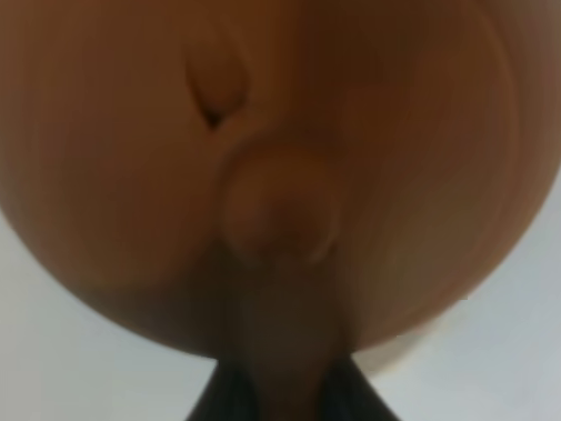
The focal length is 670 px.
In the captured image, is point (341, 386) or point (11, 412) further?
point (11, 412)

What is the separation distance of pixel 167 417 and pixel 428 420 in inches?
4.77

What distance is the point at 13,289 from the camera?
24.5cm

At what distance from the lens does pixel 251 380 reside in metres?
0.104

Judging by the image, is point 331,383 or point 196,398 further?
point 196,398

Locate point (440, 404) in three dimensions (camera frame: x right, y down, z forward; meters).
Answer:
(0.073, 0.089, 0.313)

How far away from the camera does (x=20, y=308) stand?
249mm

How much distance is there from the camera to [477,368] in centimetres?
31.1

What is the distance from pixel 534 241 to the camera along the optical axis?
0.295 m

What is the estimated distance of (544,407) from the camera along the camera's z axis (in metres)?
0.329

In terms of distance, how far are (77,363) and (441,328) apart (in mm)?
156

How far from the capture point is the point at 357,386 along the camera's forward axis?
0.337ft

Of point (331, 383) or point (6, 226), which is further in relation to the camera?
point (6, 226)

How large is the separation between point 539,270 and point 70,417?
0.209m

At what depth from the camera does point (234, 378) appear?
10.4cm

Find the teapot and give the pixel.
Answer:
[267, 143]

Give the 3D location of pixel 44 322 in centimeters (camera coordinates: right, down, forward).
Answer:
(-9.0, 4.3, 25.3)
